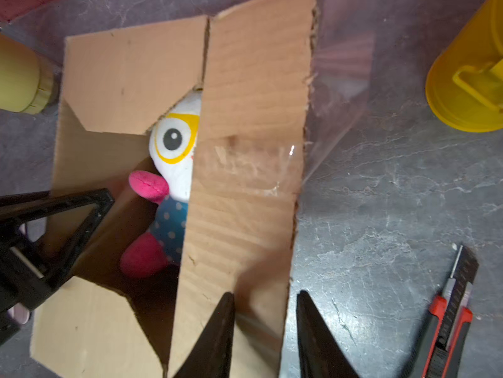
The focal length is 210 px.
If this photo were printed on thin paper and viewed from the back against a light, which side would the yellow metal pen cup @ (495,79) be on, right or left?
Left
To put a marker next to the yellow metal pen cup @ (495,79) on the side nearest the plush doll @ (156,249), should it go on the left or right of the yellow metal pen cup @ (495,79) in the photo?
Left
Does the right side of the frame lie nearer to the plush doll @ (156,249) than the left side does?
No
Suppose you tipped the photo onto its side so its top edge faced right. Which of the plush doll @ (156,249) or the red-and-black snap-off utility knife @ (437,353) would sit nearer the left edge?
The red-and-black snap-off utility knife
